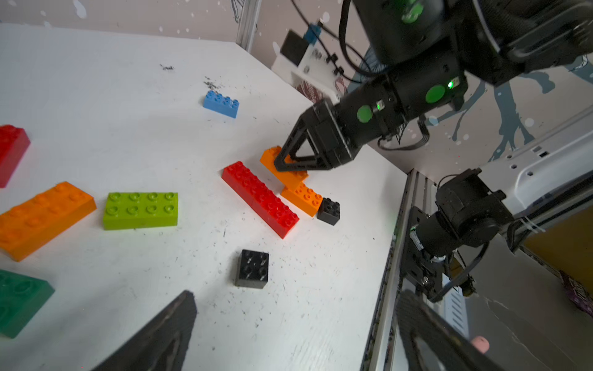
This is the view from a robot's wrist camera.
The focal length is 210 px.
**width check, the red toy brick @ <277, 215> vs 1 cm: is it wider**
yes

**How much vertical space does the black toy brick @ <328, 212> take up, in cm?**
approximately 2.2 cm

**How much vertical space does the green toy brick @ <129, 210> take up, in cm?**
approximately 2.4 cm

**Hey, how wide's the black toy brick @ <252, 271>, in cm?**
approximately 3.3 cm

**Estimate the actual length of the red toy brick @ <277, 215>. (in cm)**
approximately 12.6 cm

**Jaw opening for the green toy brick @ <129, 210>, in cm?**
approximately 3.4 cm

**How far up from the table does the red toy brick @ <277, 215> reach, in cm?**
approximately 2.2 cm

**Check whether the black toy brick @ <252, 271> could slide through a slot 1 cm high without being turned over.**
no

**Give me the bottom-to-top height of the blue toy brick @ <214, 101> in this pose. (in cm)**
approximately 2.4 cm

